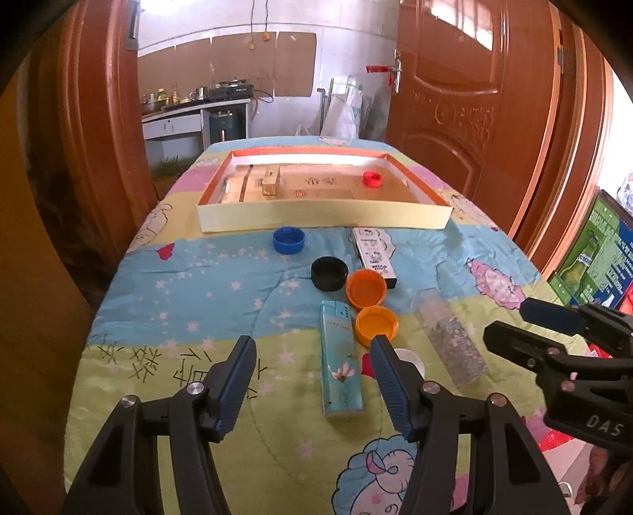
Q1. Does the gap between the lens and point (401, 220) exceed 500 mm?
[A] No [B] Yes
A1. A

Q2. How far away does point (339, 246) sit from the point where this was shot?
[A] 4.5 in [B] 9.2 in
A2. B

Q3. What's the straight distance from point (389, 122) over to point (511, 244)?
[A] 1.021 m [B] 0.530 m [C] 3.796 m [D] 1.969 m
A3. A

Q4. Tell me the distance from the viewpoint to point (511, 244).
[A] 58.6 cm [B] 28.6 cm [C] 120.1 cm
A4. B

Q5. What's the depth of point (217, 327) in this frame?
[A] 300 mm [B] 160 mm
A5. B

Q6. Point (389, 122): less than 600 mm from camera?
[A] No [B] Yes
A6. A

